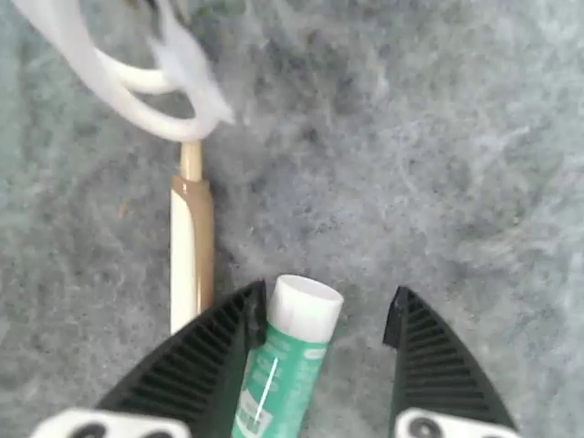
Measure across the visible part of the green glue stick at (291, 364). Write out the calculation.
Physical size: about 2.2 cm
Opposite edges: (253, 352), (317, 373)
Size in pixels = sqrt((317 - 253)^2 + (373 - 352)^2) = 67 px
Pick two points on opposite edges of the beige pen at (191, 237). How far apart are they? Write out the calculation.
Physical size: about 1.2 cm
Opposite edges: (171, 237), (213, 237)
Size in pixels = 213 - 171 = 42 px
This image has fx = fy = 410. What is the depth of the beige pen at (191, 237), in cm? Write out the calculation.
Distance = focal length * physical size / size in pixels = 410 * 1.2 / 42 = 11.7 cm
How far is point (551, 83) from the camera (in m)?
0.127
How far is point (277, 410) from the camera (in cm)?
12.6
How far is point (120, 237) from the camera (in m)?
0.125
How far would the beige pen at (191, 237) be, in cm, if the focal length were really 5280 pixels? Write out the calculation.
Distance = focal length * physical size / size in pixels = 5280 * 1.2 / 42 = 150.9 cm
